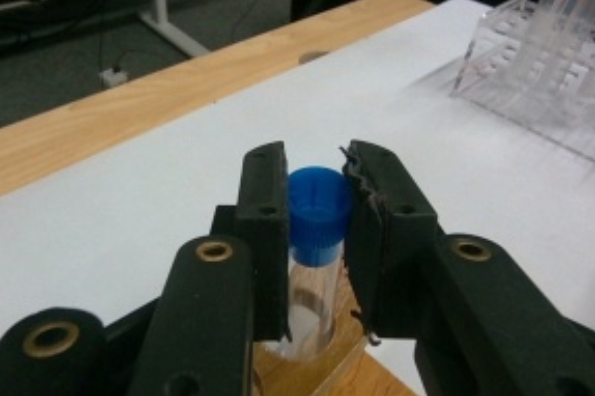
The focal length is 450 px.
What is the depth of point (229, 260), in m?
0.067
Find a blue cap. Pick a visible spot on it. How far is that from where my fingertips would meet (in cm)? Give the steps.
Where the fingertips would meet: at (312, 196), depth ~ 11.4 cm
Blue cap: at (320, 202), depth ~ 9.0 cm
Forward = object depth - fingertip depth = 9.0 - 11.4 = -2.4 cm
Right of the fingertips ~ 0.0 cm
Down from the fingertips ~ 0.0 cm
Distance = sqrt(forward**2 + right**2 + down**2) = sqrt((-2.4)**2 + 0.0**2 + 0.0**2) = 2.4 cm
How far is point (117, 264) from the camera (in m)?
0.242
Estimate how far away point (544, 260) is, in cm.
26.4
